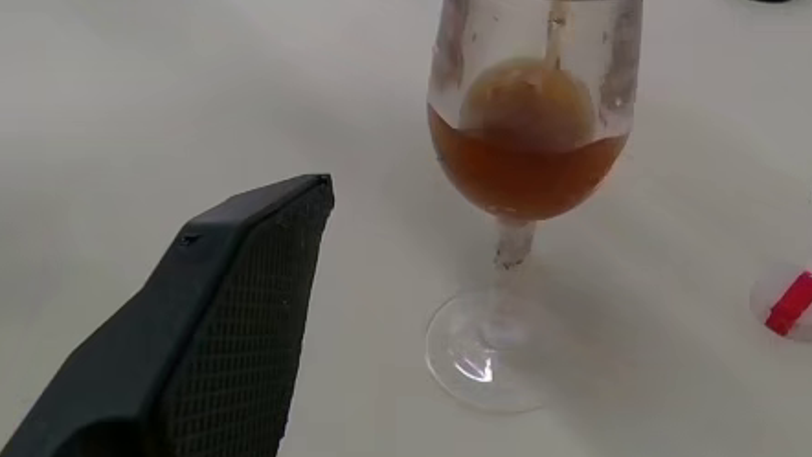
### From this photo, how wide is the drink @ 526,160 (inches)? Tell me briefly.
Side to side, the width of the drink @ 526,160 is about 2.1 in.

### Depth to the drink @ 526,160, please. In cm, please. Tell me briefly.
The range from the camera to the drink @ 526,160 is 22.8 cm.

